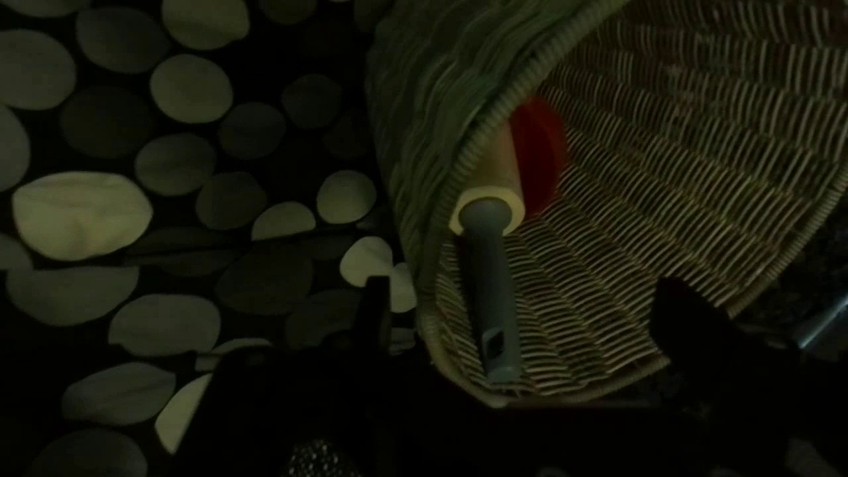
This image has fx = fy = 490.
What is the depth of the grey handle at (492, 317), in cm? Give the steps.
Actual size ~ 12.8 cm
Endpoints: (484, 199), (497, 382)
Apparent size = sqrt((497 - 484)**2 + (382 - 199)**2) = 183 px
Distance from the camera = focal length * actual size / apparent size = 490 * 12.8 / 183 = 34.3 cm
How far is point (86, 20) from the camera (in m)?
0.31
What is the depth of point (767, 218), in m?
0.35
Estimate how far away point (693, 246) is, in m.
0.38
